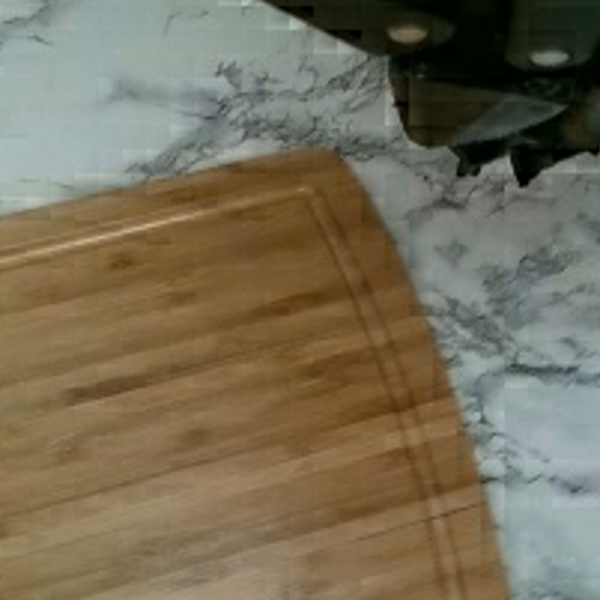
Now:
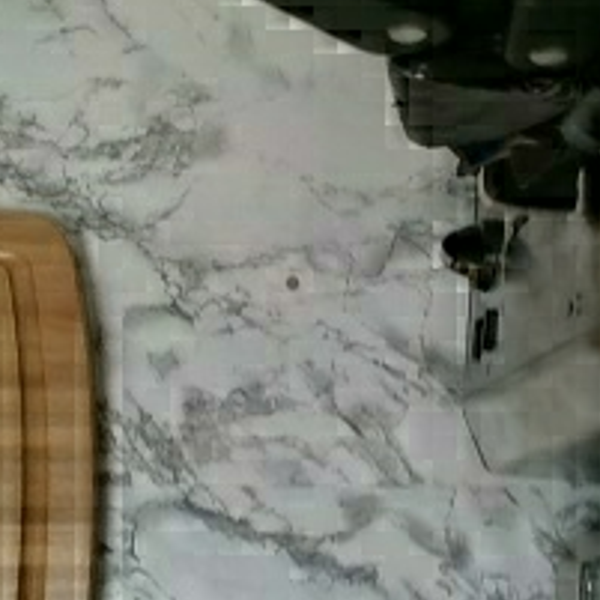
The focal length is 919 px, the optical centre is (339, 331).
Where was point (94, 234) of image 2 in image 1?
[352, 158]
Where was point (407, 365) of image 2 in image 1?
out of view
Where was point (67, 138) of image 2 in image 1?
[300, 84]
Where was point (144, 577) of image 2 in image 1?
[503, 439]
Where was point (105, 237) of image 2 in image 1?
[363, 158]
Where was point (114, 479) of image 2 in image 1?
[446, 363]
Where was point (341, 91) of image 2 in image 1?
out of view
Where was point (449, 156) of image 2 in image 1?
out of view
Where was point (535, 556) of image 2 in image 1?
out of view
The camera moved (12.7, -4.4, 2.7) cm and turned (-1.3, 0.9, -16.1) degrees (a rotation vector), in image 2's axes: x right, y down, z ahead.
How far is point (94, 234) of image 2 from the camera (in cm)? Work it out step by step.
Match in image 1: (352, 158)
Lens distortion: small
Corrected for the turn = (352, 158) rotated by (1.3, -0.9, 16.1) degrees = (388, 145)
Shift in x = 388 - 94 = 294 px
Pixels from centre = 388 - 339 = 49 px
Depth = (focal length * move right - pixels from centre * move ahead) / shift = (919 * 12.7 - 49 * 2.7) / 294 = (11671.3 - 132.3) / 294 = 11539 / 294 = 39.2 cm
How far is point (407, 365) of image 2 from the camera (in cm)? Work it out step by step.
Match in image 1: out of view, so can't triangulate
Estimated depth ≈ 39.5 cm
